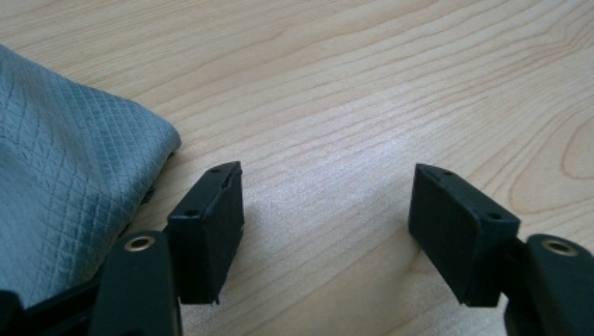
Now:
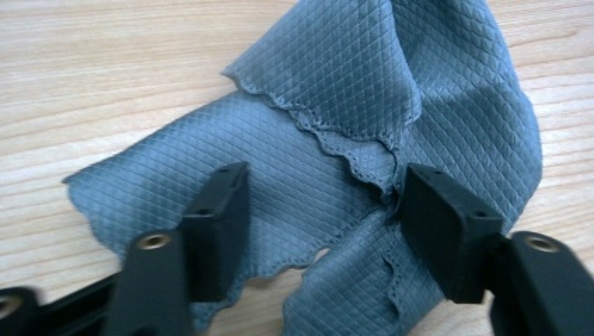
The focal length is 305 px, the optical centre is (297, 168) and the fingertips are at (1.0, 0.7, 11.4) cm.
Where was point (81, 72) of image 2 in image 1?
out of view
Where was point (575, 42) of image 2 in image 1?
[278, 43]
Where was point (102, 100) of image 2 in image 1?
out of view
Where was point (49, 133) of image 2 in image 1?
out of view
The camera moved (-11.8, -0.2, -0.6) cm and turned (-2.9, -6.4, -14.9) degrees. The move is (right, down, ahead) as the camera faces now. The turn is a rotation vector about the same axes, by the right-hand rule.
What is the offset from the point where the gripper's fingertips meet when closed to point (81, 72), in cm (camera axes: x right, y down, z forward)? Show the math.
Match in image 1: out of view, so can't triangulate
Depth by eye: about 13.9 cm
Right of the camera = (x - centre x) * depth / focal length = (81 - 297) * 13.9 / 305 = -9.8 cm
Down from the camera = (y - centre y) * depth / focal length = (72 - 168) * 13.9 / 305 = -4.4 cm
Offset = (right, down, depth) - fingertips = (-9.8, -4.4, 13.9) - (1.0, 0.7, 11.4) = (-10.8, -5.1, 2.5) cm
Between the fingers? no
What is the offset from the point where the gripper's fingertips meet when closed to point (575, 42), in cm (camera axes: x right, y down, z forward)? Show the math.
Match in image 1: (278, 43)
Lens distortion: small
Corrected for the turn = (278, 43) rotated by (2.9, 6.4, 14.9) degrees = (347, 28)
Disparity in x = 347 - 575 = -228 px
Pixels from centre = 347 - 297 = 50 px
Depth = (focal length * move right - pixels from centre * move ahead) / disparity = (305 * (-11.8) - 50 * (-0.6)) / (-228) = (-3599 - (-30)) / (-228) = -3569 / (-228) = 15.7 cm
Right of the camera = (x - centre x) * depth / focal length = (575 - 297) * 15.7 / 305 = 14.3 cm
Down from the camera = (y - centre y) * depth / focal length = (42 - 168) * 15.7 / 305 = -6.5 cm
Offset = (right, down, depth) - fingertips = (14.3, -6.5, 15.7) - (1.0, 0.7, 11.4) = (13.3, -7.2, 4.3) cm
Between the fingers? no
